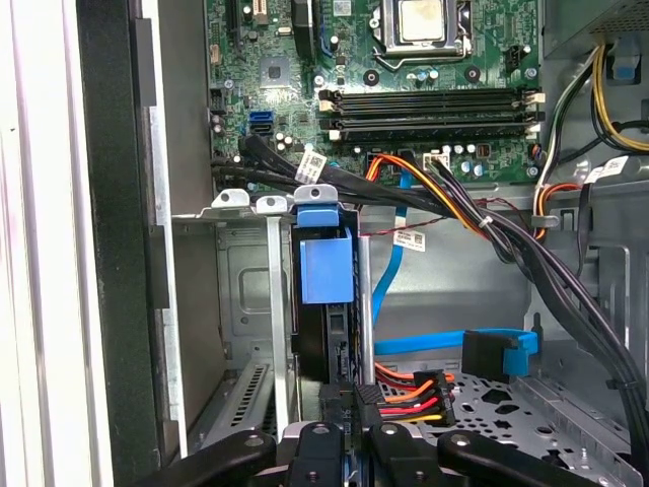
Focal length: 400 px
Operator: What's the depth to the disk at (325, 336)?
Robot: 17.1 centimetres.
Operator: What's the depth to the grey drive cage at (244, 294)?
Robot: 31.7 centimetres.
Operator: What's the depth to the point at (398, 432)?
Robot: 11.3 centimetres.
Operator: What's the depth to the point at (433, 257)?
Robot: 32.3 centimetres.
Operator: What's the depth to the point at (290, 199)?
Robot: 16.3 centimetres.
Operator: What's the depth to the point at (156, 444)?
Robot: 15.1 centimetres.
